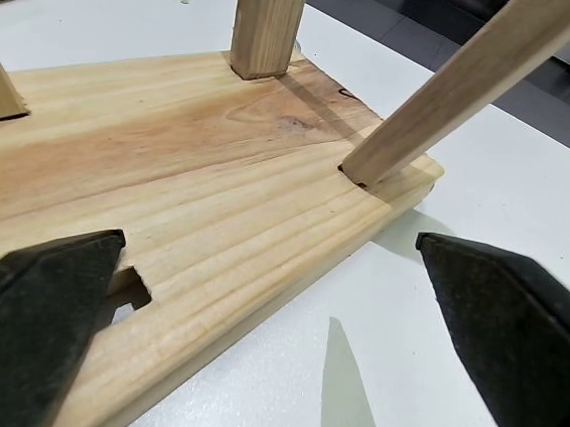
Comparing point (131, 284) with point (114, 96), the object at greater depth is point (114, 96).
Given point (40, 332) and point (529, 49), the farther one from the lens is point (529, 49).
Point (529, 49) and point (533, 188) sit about 17.8 cm from each other.
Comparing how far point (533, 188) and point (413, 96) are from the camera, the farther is point (533, 188).
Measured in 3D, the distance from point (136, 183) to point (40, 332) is 6.9 cm.
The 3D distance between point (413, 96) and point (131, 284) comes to 12.7 cm.
